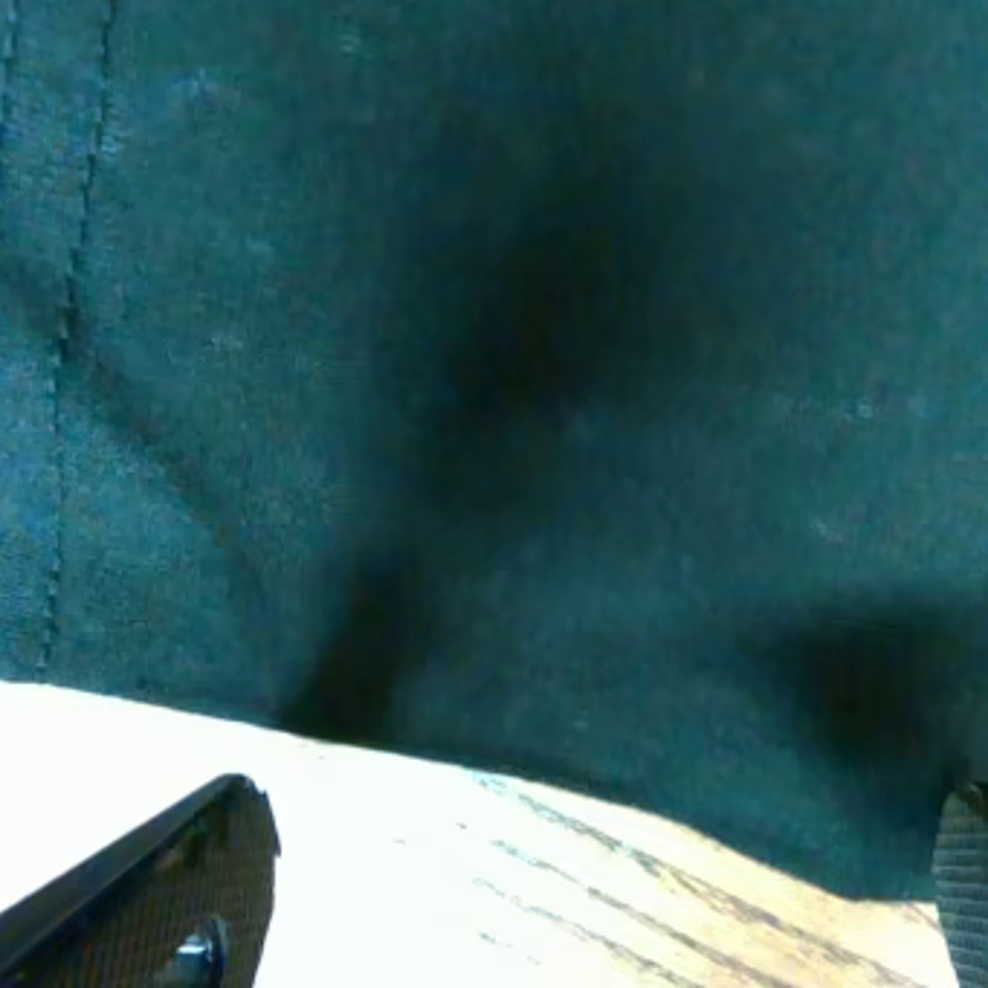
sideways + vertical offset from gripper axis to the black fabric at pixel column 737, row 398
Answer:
right: 0.5 inches, up: 1.7 inches
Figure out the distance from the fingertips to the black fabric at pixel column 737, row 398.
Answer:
1.8 inches
